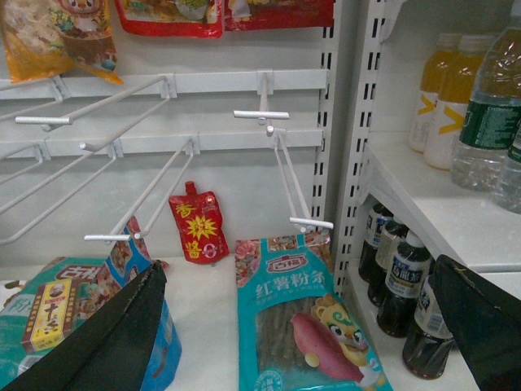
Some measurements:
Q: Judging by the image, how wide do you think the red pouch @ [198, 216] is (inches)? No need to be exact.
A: 4 in
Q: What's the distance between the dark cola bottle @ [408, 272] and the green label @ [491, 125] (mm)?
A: 238 mm
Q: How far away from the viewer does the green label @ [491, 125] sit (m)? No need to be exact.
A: 0.39 m
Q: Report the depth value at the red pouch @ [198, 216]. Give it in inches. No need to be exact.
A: 25 in
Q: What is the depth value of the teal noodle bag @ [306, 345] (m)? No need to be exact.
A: 0.45 m
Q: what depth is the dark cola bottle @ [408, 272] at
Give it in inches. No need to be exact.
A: 20 in
